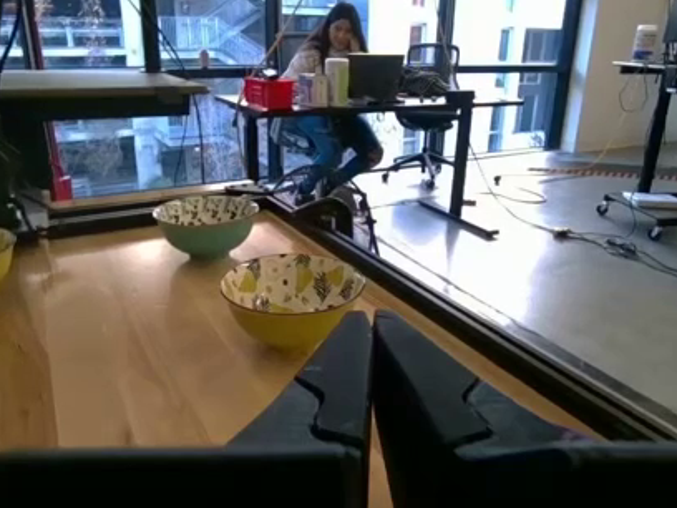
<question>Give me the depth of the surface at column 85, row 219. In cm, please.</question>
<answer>around 70.2 centimetres</answer>
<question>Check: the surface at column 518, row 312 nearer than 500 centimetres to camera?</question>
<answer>yes</answer>
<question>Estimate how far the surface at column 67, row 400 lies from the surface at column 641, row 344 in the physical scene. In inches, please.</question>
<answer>around 86.7 inches</answer>
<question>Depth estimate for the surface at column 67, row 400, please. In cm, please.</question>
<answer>around 38.3 centimetres</answer>
